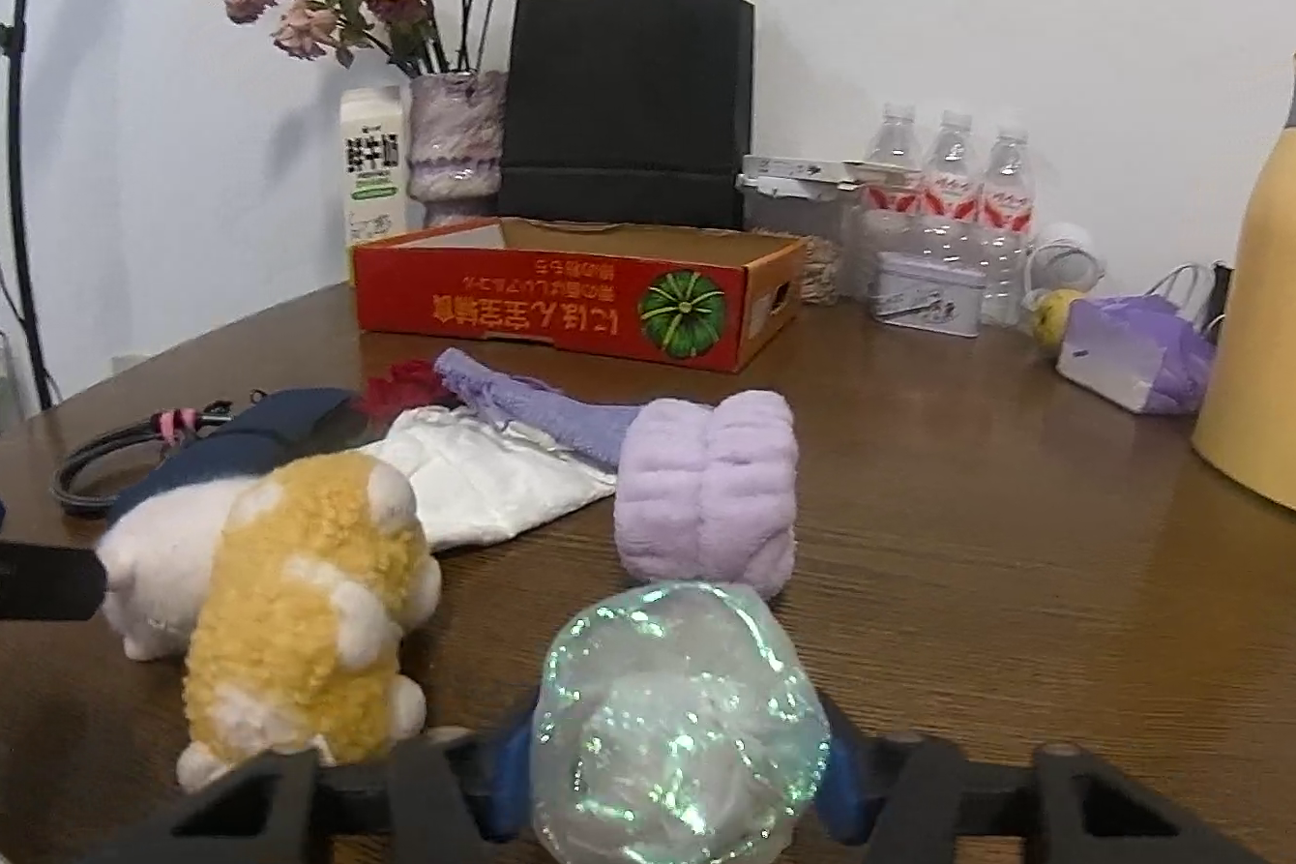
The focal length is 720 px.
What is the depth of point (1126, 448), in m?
0.402
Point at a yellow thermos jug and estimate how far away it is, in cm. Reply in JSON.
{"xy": [1290, 444], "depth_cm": 32.5}
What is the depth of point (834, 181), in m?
0.585
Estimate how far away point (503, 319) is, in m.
0.492
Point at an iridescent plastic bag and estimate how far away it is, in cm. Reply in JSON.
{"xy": [683, 737], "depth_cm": 10.9}
